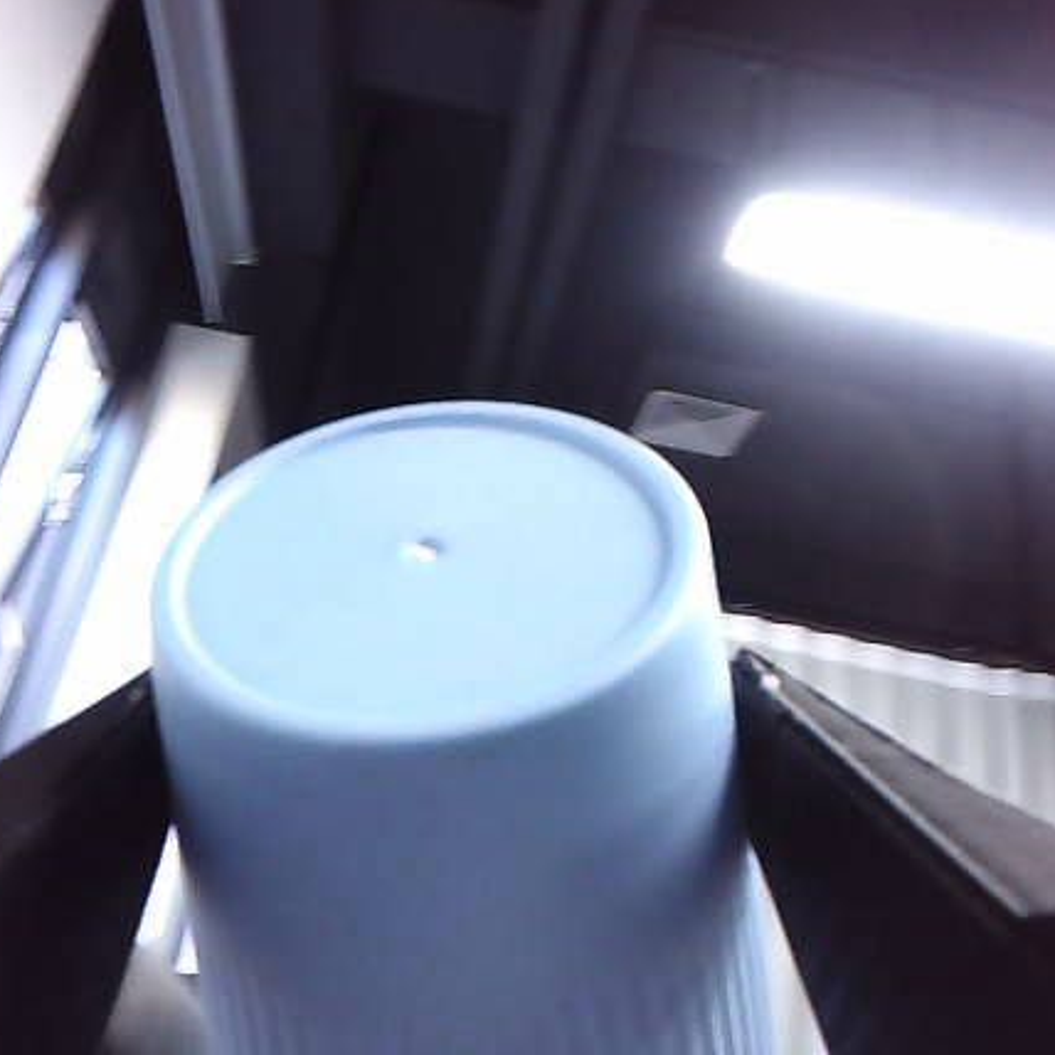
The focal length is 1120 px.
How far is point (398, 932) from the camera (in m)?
0.09
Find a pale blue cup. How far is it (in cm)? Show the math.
Location: (437, 615)
Edges: (175, 790), (733, 709)
Apparent span = √((733 − 175)² + (790 − 709)²) = 564 px
True span ≈ 5.3 cm
Depth = focal length × true span ÷ apparent span = 1120 × 5.3 ÷ 564 = 10.5 cm
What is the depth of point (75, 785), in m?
0.10
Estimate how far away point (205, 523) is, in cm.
11.2
